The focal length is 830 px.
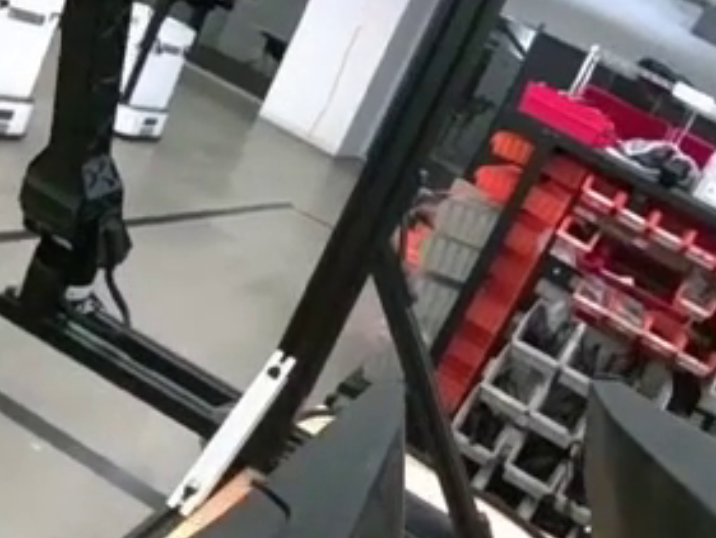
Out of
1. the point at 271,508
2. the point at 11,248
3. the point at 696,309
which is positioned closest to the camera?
the point at 271,508

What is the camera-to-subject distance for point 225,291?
3.167 m

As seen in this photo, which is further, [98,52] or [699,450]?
[98,52]

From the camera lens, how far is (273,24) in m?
5.215

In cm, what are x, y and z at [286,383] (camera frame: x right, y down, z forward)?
(-5.6, 9.2, 66.3)

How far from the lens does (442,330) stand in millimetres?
2452

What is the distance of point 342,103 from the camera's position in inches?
207.88

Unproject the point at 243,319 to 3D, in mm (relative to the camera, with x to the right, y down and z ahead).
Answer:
(-405, 184, 2989)

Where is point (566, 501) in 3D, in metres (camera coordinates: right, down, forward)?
(0.547, 0.604, 2.101)

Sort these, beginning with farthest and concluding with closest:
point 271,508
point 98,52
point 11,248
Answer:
point 11,248 → point 98,52 → point 271,508

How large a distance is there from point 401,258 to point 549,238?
66.84 inches

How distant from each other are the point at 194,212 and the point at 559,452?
2230 mm

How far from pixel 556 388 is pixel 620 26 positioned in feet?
10.462

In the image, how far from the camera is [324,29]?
5.234 meters

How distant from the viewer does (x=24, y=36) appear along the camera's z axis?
3.428 metres

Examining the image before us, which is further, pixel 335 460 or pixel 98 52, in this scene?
pixel 98 52

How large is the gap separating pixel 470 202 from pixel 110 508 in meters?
1.337

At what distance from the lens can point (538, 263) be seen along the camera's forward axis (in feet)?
7.541

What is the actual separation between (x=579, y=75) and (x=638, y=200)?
167.6 cm

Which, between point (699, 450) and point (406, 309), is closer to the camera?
point (699, 450)

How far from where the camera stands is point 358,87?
5.248 m

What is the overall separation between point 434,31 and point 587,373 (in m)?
1.681

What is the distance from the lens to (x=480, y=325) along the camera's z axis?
236.9 centimetres
